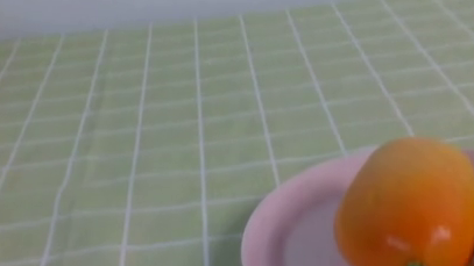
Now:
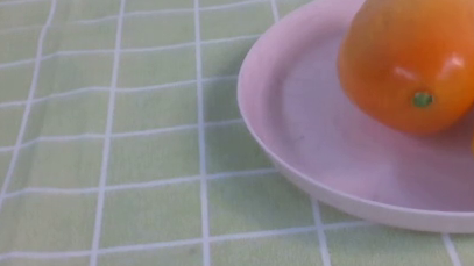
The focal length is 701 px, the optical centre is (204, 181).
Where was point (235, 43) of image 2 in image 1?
[239, 203]
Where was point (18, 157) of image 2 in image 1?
out of view
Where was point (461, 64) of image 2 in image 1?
[449, 236]
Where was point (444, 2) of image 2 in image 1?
[428, 176]
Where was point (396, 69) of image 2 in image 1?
[388, 240]
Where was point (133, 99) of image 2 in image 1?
[143, 256]
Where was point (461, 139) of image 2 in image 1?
out of view
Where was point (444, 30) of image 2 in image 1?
[430, 202]
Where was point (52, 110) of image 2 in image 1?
out of view
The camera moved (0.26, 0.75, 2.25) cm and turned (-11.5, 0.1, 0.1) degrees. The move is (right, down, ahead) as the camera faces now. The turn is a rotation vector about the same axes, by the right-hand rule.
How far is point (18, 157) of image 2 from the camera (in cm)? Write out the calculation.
In image 1: out of view, so can't triangulate
Estimated depth: about 35.6 cm
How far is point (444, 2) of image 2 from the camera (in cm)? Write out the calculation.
In image 1: (428, 176)
Lens distortion: small
Without the rotation = (428, 176) rotated by (11.5, -0.1, -0.1) degrees = (431, 33)
Parallax in y = 33 - 2 = 31 px
Pixels from centre = 33 - 181 = -148 px
Depth = (focal length * move down - pixels from centre * move ahead) / parallax = (701 * 0.75 - (-148) * 2.25) / 31 = (525.75 - (-333)) / 31 = 858.75 / 31 = 27.7 cm
